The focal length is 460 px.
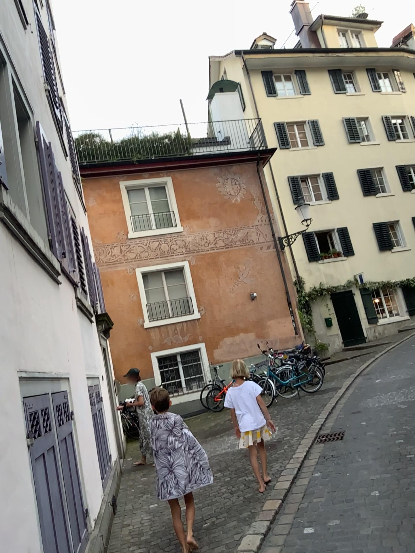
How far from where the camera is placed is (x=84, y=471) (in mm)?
4027

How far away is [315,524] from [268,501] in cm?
69

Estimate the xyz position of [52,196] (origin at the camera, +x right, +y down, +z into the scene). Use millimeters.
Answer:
(-1461, -732, 4316)

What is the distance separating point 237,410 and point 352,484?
4.09 feet

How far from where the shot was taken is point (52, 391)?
3076mm

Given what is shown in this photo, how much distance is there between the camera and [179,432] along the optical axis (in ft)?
12.0

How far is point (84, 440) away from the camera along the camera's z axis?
14.1 ft

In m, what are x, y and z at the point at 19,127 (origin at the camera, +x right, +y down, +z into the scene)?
(-1.52, -1.19, 3.72)

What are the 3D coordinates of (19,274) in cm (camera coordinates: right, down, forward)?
(-107, 0, 262)

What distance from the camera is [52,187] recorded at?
4.35m

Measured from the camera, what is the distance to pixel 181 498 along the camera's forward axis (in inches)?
141

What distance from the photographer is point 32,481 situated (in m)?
2.26

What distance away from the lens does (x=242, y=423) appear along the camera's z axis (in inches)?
185

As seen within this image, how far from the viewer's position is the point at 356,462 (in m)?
4.69

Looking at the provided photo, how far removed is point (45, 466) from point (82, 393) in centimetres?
212
